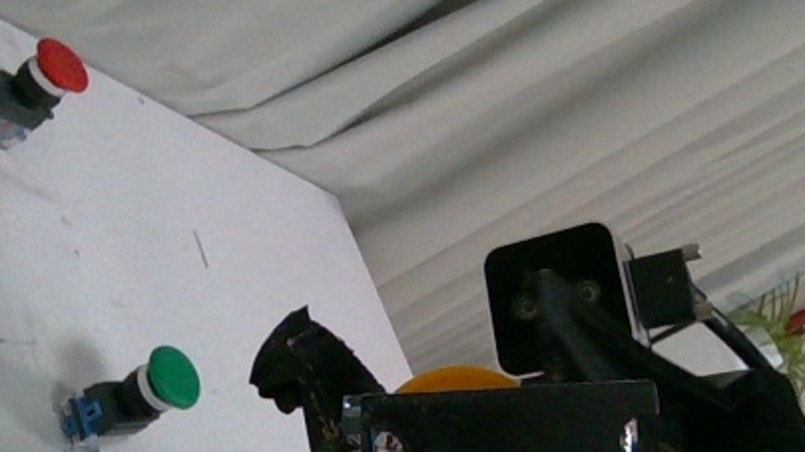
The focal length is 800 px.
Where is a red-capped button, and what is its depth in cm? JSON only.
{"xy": [60, 62], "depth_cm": 48.5}
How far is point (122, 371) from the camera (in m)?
0.512
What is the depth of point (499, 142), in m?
1.004
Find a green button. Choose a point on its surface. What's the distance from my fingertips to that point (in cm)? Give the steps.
Where the fingertips would meet: at (486, 440), depth ≈ 10.2 cm
Green button: at (170, 371), depth ≈ 44.0 cm
Forward = object depth - fingertip depth = 44.0 - 10.2 = 33.8 cm
Right of the fingertips ≈ -14.5 cm
Down from the fingertips ≈ 3.3 cm
Total distance = √(forward² + right² + down²) = √(33.8² + (-14.5)² + 3.3²) = 36.9 cm
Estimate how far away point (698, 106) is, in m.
1.043
